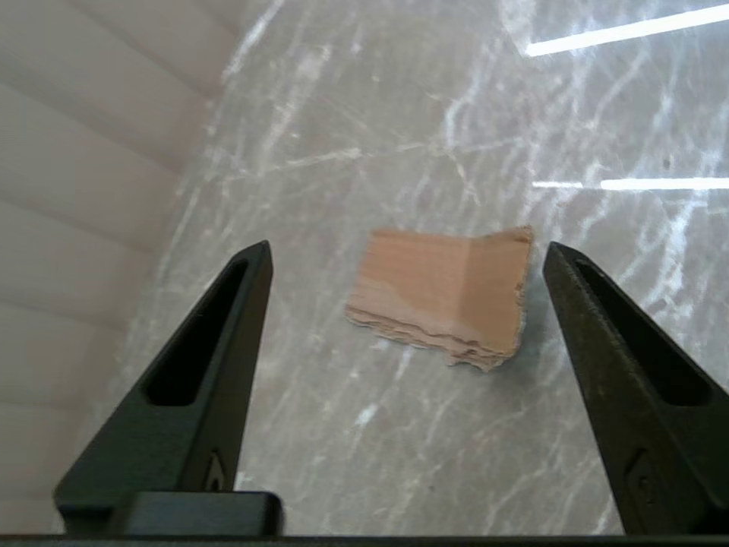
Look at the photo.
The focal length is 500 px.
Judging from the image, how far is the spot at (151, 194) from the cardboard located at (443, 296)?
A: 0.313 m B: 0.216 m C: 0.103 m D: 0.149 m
A
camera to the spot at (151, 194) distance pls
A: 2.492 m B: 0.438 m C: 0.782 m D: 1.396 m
B
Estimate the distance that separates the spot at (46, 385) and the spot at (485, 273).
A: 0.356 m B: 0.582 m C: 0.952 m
A
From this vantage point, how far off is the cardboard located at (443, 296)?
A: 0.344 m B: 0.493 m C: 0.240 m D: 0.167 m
C
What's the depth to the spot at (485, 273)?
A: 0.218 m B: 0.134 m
A
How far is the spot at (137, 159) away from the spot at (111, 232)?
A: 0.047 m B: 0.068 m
B
